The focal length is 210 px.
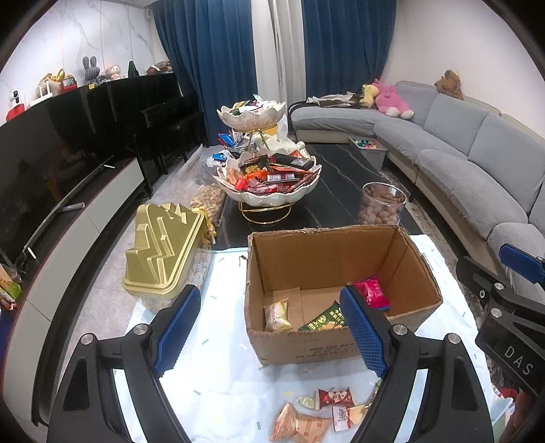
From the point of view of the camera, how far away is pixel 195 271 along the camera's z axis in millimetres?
372

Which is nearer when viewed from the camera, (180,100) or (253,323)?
(253,323)

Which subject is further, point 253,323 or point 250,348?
point 250,348

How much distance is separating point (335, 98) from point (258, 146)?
1.52 m

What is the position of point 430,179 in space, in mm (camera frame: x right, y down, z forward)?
(926, -302, 918)

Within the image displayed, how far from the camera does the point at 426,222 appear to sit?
1.07 metres

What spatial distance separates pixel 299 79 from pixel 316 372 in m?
2.73

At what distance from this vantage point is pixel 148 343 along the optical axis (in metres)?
0.07

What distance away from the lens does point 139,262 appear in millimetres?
277

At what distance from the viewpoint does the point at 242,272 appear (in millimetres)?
433

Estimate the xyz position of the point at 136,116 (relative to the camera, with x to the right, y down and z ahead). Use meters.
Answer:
(-1.021, -0.874, 1.177)

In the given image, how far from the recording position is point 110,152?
130.3 centimetres

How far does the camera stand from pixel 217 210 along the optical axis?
1.912 ft

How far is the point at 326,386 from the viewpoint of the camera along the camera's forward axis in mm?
247

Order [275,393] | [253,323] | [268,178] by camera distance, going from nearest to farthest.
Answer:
[253,323] → [275,393] → [268,178]

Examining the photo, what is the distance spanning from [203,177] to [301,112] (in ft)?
5.21

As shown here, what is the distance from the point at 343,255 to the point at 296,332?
176mm

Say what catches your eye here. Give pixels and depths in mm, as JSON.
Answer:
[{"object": "cardboard box", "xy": [326, 350], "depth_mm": 228}]
